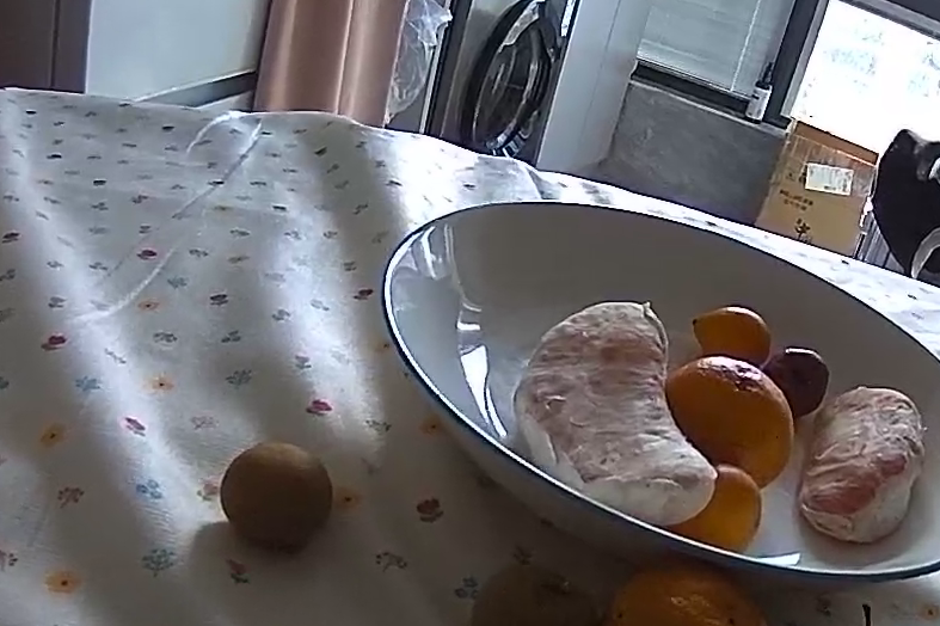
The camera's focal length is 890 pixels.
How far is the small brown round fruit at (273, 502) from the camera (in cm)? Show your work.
Actual size ≈ 2.6 cm
Opposite edges: (259, 546), (292, 445)
Apparent size = sqrt((292 - 259)^2 + (546 - 445)^2) = 106 px
Distance from the camera = focal length * actual size / apparent size = 890 * 2.6 / 106 = 21.8 cm
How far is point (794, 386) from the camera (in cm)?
30.6
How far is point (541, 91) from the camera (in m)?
1.99
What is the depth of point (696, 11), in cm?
260.5
